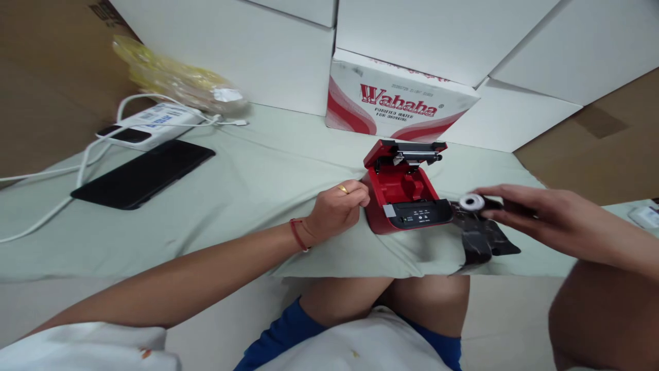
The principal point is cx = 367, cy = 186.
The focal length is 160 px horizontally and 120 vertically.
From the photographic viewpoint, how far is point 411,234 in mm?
331

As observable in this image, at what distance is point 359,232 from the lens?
0.294 m

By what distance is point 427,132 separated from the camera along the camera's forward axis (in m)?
0.477

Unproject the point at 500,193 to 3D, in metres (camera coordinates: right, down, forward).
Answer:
(0.157, 0.011, 0.192)

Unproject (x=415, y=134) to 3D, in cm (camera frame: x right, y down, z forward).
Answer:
(14.3, -20.3, 48.4)

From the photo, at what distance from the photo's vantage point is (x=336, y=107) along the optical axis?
1.260 feet

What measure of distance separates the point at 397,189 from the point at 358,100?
28.0 centimetres

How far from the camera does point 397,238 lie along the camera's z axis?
1.044 feet

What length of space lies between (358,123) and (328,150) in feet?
0.464

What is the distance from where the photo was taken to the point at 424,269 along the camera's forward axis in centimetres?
29.6

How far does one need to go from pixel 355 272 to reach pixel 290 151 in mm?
334

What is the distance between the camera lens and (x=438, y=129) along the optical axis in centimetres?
46.8

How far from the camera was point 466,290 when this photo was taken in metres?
0.375

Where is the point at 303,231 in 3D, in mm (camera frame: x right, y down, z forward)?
(-92, 87, 234)

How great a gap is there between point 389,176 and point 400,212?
0.454ft

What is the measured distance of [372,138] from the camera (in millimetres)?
468

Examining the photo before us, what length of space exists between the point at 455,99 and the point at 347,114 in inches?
10.07
